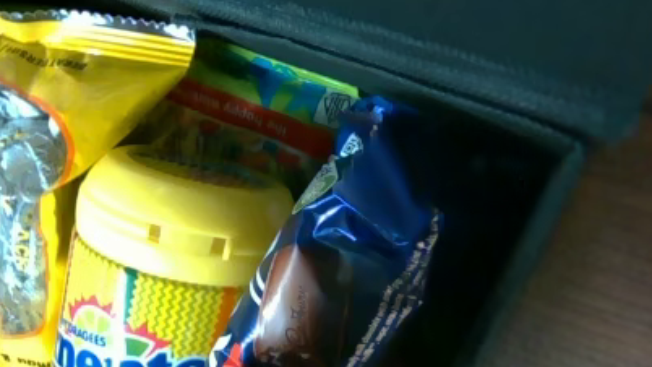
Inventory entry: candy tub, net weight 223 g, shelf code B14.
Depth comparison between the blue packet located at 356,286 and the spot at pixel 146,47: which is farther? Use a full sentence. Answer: For the blue packet located at 356,286 versus the spot at pixel 146,47, the deeper object is the spot at pixel 146,47.
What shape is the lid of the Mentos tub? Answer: The lid is round, with softly curved edges.
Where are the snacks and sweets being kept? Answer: They are inside a dark, open box or case.
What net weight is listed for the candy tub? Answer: 223 g
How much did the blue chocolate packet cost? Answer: The photo can't show its price.
